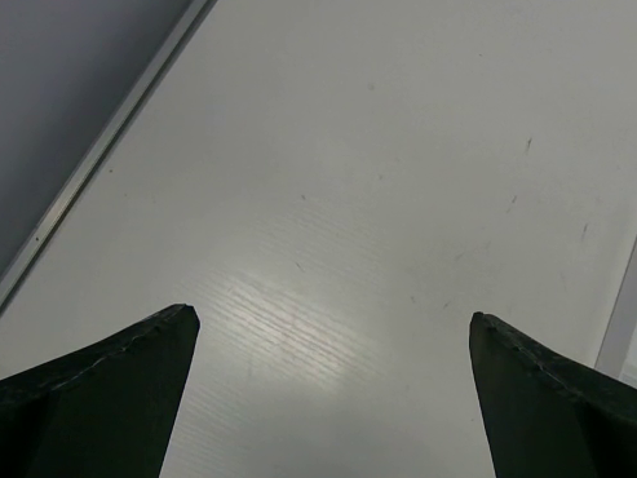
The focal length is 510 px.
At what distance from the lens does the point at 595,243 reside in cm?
40.0

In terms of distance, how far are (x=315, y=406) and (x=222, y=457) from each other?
2.88 inches

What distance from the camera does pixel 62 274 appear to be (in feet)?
1.260

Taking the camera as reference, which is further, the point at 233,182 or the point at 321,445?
the point at 233,182

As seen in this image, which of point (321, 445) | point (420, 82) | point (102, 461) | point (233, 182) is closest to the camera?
point (102, 461)

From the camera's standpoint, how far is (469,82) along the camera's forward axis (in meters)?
0.438

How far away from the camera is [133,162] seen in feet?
1.346

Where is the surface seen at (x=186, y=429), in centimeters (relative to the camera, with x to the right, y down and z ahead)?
(-9.2, 13.4, 35.5)

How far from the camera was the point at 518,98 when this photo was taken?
0.435 m

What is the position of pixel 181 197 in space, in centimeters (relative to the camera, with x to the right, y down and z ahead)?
(-10.6, -3.2, 40.3)

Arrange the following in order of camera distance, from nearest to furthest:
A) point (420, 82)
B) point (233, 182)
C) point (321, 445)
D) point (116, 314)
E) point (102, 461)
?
point (102, 461) < point (321, 445) < point (116, 314) < point (233, 182) < point (420, 82)

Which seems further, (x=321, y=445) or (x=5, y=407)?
(x=321, y=445)

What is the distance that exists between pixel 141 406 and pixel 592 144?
1.416 ft

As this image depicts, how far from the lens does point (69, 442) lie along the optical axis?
87 millimetres

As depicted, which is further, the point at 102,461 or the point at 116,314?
the point at 116,314

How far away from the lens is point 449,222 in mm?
402

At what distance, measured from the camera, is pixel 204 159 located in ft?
1.353

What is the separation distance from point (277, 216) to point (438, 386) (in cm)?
17.8

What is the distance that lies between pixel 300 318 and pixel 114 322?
135 mm

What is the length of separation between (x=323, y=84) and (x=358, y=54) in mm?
42

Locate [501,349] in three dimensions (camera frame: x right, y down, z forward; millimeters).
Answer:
(43, 26, 114)

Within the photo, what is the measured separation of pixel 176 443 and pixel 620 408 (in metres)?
0.336

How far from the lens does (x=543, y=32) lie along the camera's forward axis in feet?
1.492
